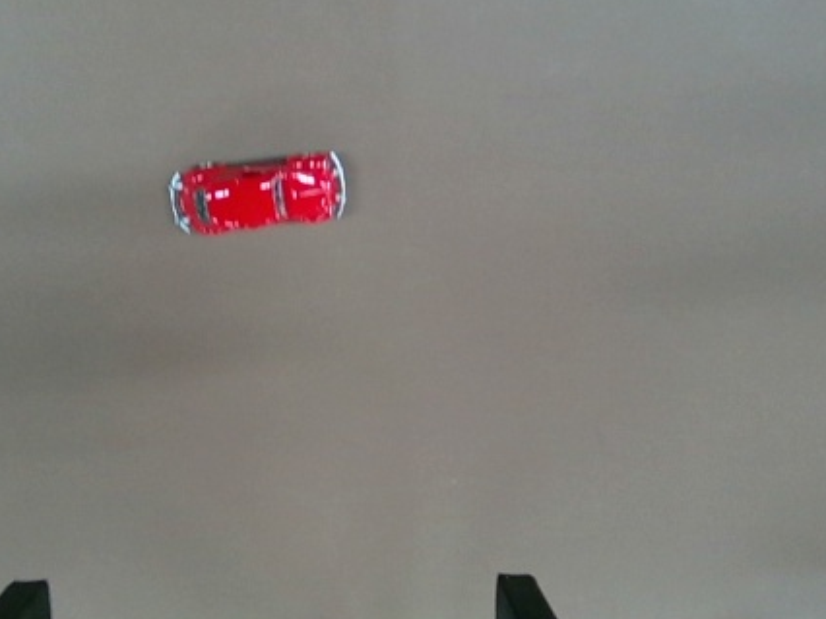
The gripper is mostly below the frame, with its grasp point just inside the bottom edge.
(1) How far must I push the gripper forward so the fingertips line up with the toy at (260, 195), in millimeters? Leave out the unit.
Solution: 334
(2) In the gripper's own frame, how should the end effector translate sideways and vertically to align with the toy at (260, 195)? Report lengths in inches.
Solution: left: 1.3, up: 4.2
